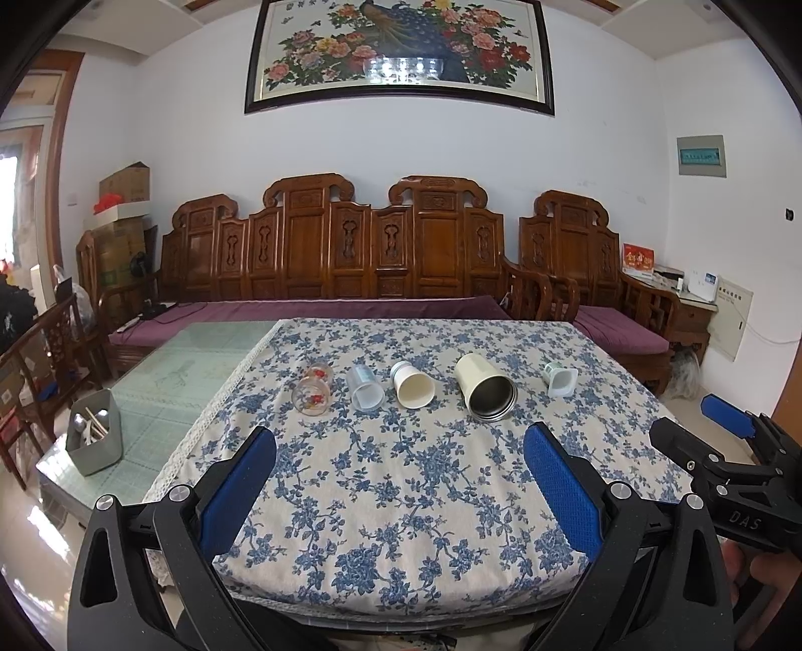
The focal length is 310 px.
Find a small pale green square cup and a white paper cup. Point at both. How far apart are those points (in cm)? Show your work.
Small pale green square cup: pixel (560, 379), depth ≈ 57.4 cm
White paper cup: pixel (412, 384), depth ≈ 54.1 cm
Gap in the image plane ≈ 30.9 cm
Depth gap = 57.4 - 54.1 = 3.3 cm
Straight-line distance = sqrt(gap in the image plane^2 + depth gap^2) = sqrt(30.9^2 + 3.3^2) = 31.1 cm
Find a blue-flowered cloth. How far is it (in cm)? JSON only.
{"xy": [426, 476], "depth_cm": 40.1}
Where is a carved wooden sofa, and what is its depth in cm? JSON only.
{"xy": [351, 261], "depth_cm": 156.6}
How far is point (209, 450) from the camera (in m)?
0.41
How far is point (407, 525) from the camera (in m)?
0.33
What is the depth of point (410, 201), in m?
1.52
